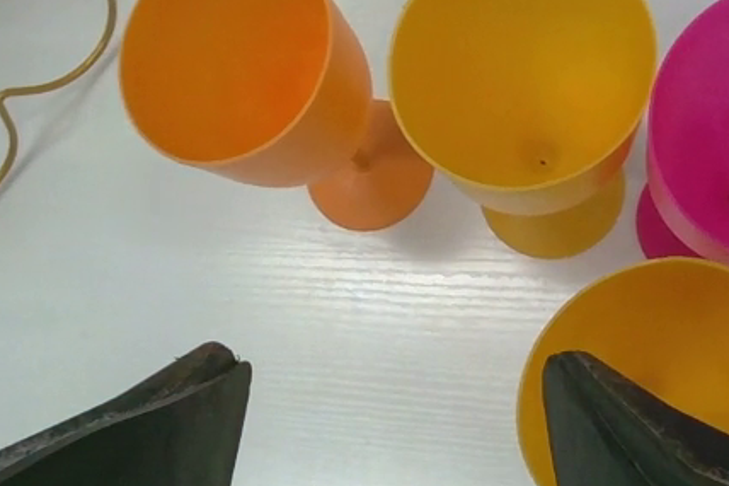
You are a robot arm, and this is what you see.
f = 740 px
fingertips to the yellow bowl at column 678, row 319: 12 centimeters
